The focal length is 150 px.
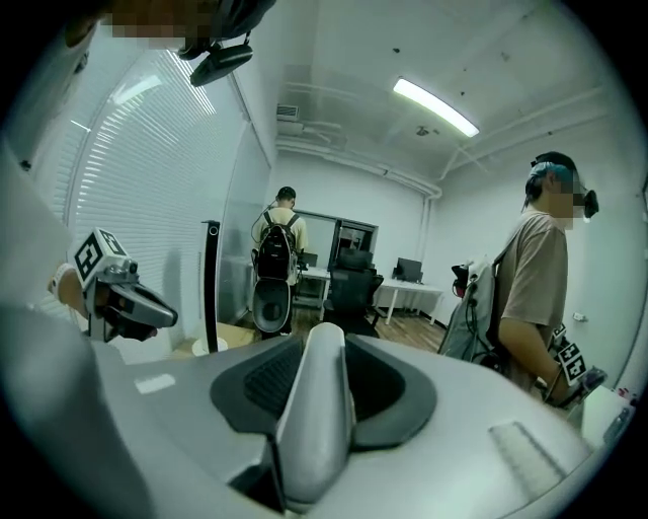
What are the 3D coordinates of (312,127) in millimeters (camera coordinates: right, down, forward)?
(-170, -2443, 2300)

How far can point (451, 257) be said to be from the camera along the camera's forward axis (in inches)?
105.74

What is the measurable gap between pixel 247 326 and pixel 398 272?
295.1 cm

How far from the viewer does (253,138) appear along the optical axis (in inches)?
58.38

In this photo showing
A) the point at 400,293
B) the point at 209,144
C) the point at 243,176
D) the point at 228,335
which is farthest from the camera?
the point at 400,293

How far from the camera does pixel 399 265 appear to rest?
3.02m

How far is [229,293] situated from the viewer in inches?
66.79

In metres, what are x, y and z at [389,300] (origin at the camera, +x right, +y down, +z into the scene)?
(1.543, 0.904, 3.301)

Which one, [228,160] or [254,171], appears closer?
[228,160]

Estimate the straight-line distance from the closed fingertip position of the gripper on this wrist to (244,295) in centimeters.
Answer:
253.2

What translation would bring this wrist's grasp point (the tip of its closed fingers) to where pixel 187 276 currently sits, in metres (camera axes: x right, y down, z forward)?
(-0.965, 0.058, 0.807)

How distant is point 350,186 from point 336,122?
4.401ft

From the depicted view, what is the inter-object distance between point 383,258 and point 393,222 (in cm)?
84.1

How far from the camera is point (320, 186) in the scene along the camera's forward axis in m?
2.89

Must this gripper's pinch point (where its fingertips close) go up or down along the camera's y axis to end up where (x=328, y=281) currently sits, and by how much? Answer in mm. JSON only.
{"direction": "down", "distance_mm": 261}

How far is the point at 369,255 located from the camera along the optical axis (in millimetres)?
2767

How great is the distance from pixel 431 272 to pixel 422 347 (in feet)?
6.29

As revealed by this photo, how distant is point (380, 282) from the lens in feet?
7.26

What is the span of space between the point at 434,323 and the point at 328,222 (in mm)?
3230

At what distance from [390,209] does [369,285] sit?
2126 mm

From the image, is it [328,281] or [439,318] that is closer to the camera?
[328,281]

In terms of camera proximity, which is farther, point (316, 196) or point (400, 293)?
point (400, 293)

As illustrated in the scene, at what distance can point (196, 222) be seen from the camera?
0.94 meters

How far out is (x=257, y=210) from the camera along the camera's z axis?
230.4 centimetres

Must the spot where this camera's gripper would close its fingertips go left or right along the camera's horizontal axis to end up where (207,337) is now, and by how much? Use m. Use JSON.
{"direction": "left", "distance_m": 0.721}

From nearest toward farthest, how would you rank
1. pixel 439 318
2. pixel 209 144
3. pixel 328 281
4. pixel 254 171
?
pixel 209 144 < pixel 254 171 < pixel 328 281 < pixel 439 318

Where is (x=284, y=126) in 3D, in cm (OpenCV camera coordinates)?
(-64.8, -232.0, 212.2)
